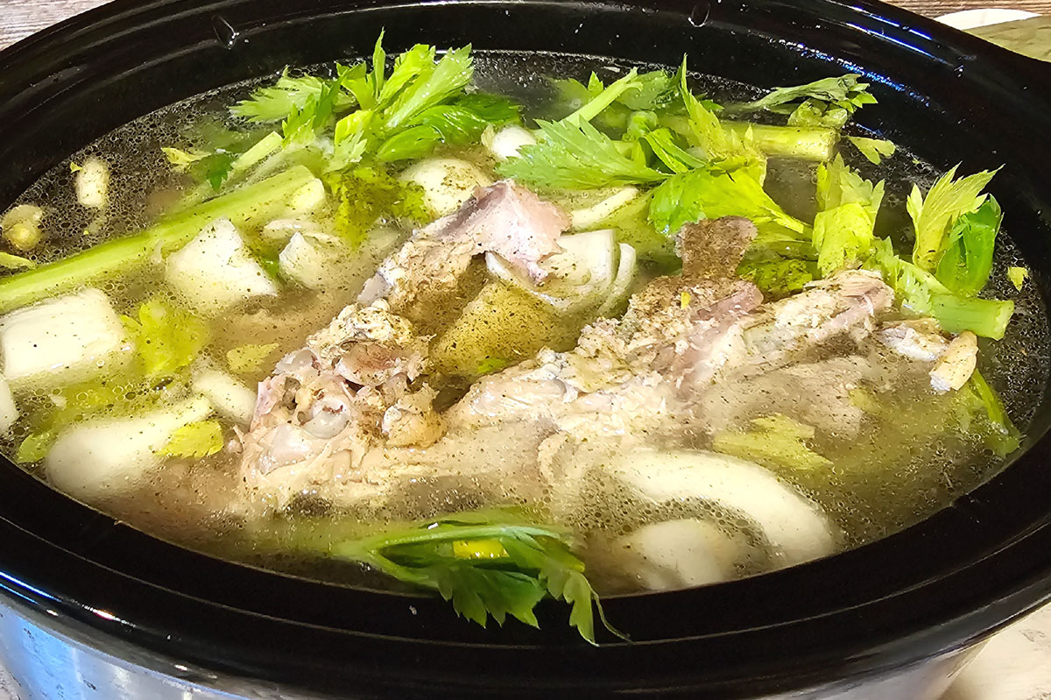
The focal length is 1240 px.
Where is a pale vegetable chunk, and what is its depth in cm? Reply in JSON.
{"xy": [734, 496], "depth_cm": 36.1}
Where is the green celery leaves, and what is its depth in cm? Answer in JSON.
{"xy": [844, 216], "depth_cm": 42.6}
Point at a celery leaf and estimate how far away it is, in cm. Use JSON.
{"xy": [574, 159], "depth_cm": 45.0}
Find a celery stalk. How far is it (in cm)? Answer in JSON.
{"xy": [776, 137], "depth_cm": 47.2}
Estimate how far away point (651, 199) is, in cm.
44.6
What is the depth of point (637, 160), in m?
0.454
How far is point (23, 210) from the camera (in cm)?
42.3
